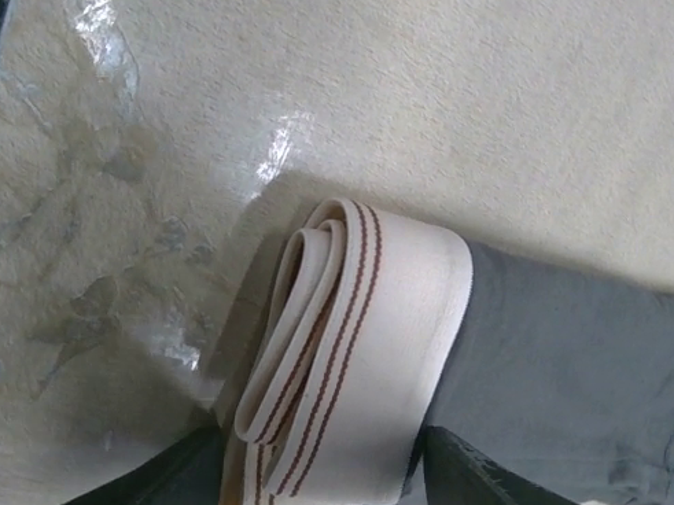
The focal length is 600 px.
Query: Which of the spot at (228,7) and the spot at (509,372) is at the greater distance from the camera?
Result: the spot at (509,372)
Query: Depth order question: does the spot at (143,357) come after the spot at (522,246) going away from the camera? True or false?
Result: false
Query: Tell me how far into the scene the spot at (247,438) sits, measured from the camera. Give it in cm.
Result: 12.9 cm
Query: Between the spot at (247,438) and the spot at (522,246), what's the distance in cm?
Result: 9.8 cm
Query: Tell me how far into the scene the spot at (91,382) sits, measured from the camera. Give it in cm.
Result: 12.8 cm
